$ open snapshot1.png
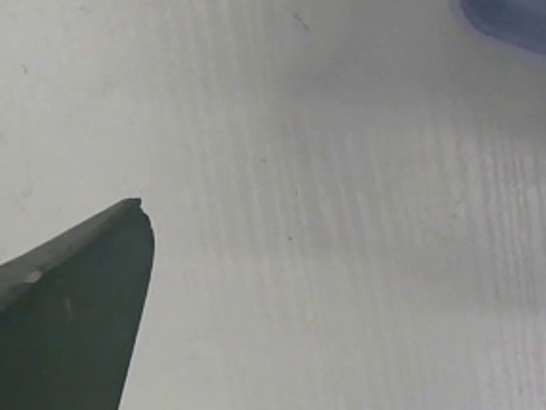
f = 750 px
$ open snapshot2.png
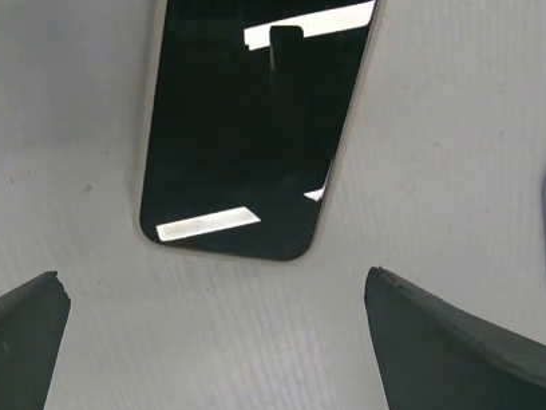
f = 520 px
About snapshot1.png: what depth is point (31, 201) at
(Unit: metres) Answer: 0.249
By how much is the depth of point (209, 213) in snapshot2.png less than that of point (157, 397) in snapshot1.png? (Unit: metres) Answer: 0.057
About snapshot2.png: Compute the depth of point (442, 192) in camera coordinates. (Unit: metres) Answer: 0.225
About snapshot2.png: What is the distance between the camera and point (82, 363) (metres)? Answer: 0.229
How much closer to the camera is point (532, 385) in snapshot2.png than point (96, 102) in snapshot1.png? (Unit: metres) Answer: 0.149
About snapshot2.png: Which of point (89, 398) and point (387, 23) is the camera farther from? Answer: point (89, 398)
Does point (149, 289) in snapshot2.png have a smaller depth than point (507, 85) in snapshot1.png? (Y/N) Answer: N
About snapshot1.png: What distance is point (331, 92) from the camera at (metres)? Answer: 0.194
